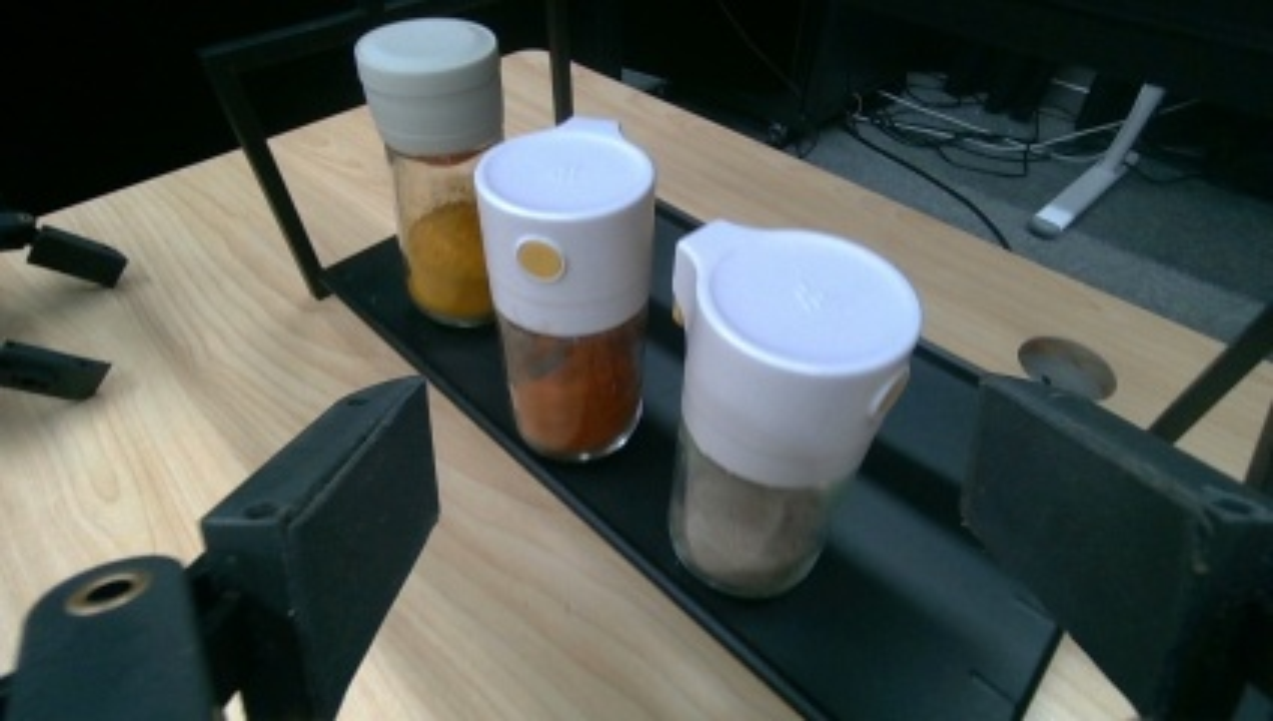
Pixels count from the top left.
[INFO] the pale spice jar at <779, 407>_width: 56 millimetres
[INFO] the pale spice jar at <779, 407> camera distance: 164 millimetres
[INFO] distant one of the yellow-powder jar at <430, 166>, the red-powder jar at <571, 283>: The yellow-powder jar
